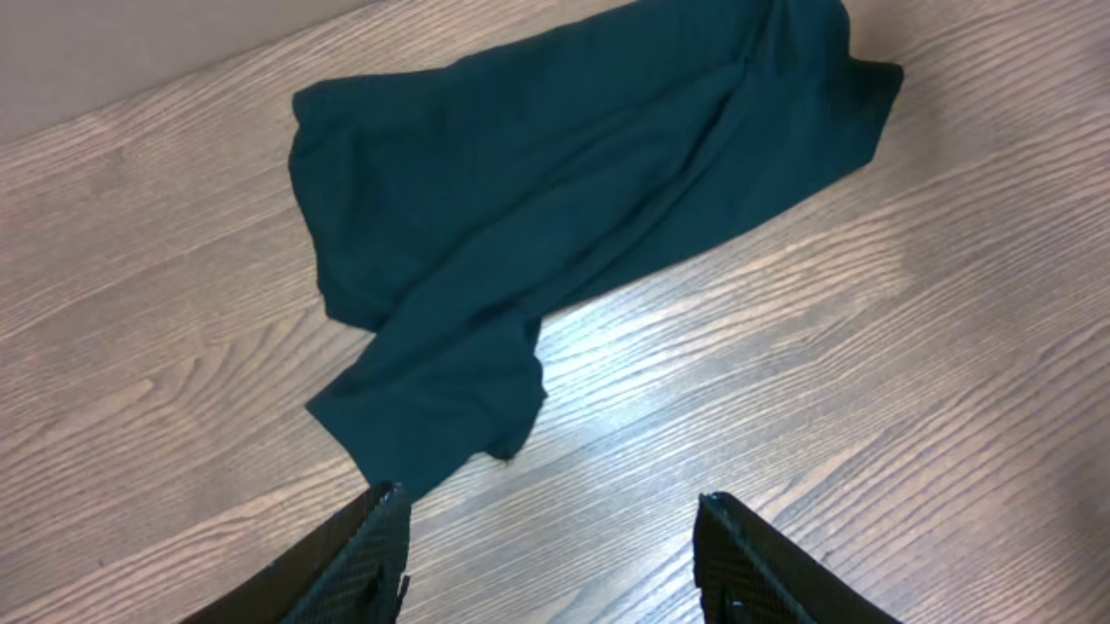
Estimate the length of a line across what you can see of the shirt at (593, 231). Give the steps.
Actual size ≈ 47.8 cm
Edges: (323, 301), (869, 161)
Size in the image = √((869 − 323)² + (301 − 161)²) = 564 px
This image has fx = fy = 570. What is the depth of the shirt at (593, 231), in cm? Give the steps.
Distance = focal length × actual size ÷ size in the image = 570 × 47.8 ÷ 564 = 48.3 cm
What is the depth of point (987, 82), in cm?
50.8
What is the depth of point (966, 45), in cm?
51.6
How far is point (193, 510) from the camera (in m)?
0.42
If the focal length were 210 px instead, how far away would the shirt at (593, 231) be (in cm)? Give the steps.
Distance = focal length × actual size ÷ size in the image = 210 × 47.8 ÷ 564 = 17.8 cm
